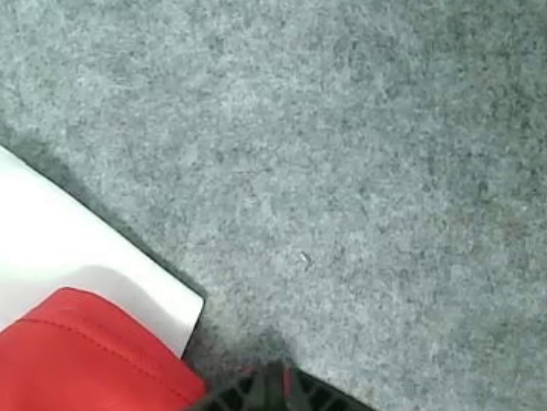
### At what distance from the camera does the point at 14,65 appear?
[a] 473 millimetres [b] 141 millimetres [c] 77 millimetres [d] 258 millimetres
d

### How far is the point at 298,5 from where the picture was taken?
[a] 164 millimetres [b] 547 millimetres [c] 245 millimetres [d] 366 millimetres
c

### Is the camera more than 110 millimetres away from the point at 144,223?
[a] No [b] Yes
b

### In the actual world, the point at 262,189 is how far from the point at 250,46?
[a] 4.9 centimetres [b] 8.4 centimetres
a

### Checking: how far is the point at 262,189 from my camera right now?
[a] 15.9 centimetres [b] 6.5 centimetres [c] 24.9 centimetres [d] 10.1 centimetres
c

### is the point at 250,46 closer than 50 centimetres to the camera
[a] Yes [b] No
a

